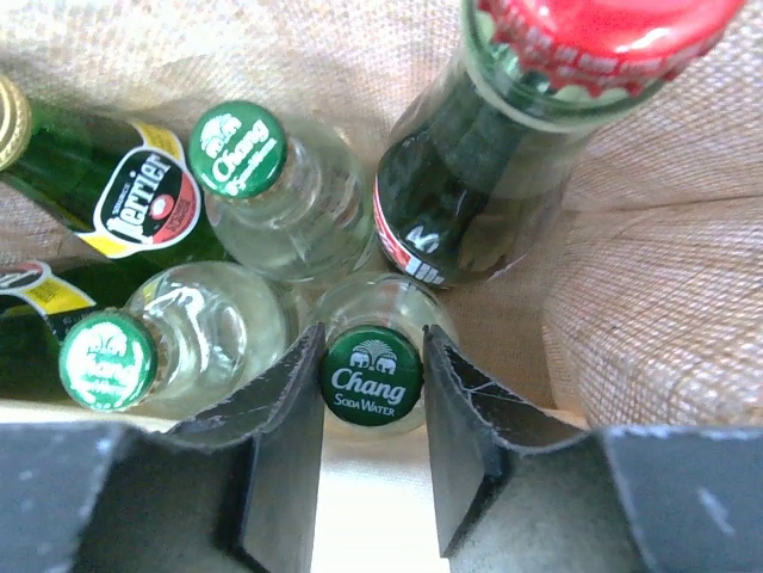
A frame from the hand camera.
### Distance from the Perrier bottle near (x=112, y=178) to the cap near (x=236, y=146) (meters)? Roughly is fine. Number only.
0.06

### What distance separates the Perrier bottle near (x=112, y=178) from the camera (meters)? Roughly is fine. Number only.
0.15

